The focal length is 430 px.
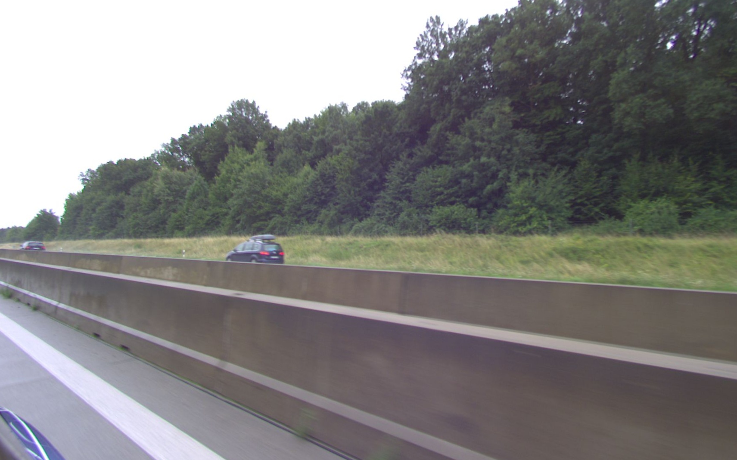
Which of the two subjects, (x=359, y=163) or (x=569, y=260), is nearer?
(x=569, y=260)

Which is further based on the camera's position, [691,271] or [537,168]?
[537,168]

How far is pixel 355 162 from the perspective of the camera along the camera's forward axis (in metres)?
61.7

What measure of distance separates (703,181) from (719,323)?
39114mm

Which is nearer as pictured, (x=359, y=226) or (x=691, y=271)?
(x=691, y=271)

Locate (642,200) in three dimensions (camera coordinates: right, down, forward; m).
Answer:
(23.03, -2.41, 35.64)

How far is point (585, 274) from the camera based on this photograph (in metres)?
22.7

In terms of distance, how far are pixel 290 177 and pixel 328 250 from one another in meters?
34.2

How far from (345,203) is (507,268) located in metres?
33.0

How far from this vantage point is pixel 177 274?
1154cm

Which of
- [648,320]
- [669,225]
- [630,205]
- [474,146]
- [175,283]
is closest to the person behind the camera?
[648,320]

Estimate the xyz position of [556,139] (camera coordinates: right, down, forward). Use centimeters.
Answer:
(1930, -904, 4379)

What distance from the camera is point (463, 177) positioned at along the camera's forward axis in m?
47.3

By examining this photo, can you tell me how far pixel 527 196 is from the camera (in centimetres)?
3892

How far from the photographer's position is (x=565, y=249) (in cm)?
2536

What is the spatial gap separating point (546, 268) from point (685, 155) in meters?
22.9

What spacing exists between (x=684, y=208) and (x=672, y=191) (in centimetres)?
189

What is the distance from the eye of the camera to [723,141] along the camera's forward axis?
35377 millimetres

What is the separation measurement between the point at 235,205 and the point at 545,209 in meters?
45.9

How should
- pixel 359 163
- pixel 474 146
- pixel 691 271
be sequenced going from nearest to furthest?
1. pixel 691 271
2. pixel 474 146
3. pixel 359 163

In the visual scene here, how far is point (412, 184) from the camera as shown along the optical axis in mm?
52841

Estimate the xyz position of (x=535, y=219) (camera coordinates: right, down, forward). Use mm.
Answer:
(14780, -902, 37776)

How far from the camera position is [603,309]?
4.52m
